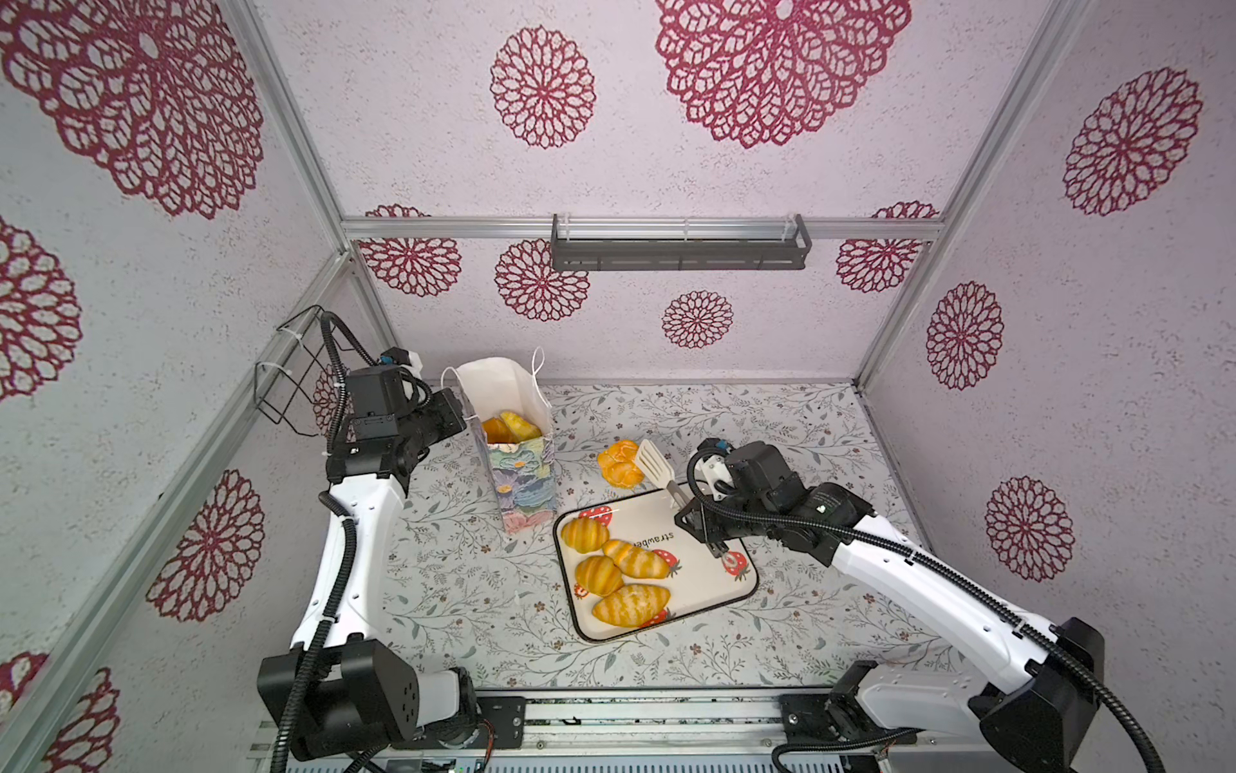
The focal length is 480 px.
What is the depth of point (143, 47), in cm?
56.9
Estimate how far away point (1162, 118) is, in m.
0.59
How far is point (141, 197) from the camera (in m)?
0.57
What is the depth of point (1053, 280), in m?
0.74
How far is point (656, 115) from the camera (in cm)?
80.6
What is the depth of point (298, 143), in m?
0.81
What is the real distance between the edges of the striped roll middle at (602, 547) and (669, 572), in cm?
13.6
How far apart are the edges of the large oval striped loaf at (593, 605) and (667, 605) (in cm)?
13.0
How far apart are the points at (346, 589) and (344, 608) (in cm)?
1.8
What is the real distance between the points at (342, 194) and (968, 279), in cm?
121.1
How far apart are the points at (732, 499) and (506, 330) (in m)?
0.74
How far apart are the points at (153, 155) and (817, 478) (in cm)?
119.6
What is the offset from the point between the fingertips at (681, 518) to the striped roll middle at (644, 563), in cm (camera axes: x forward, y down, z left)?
12.9, 10.8, 5.1
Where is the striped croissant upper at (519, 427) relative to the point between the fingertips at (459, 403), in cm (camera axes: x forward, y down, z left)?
15.9, 3.9, -6.7
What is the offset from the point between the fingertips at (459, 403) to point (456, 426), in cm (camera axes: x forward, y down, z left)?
-9.8, 3.8, -2.8
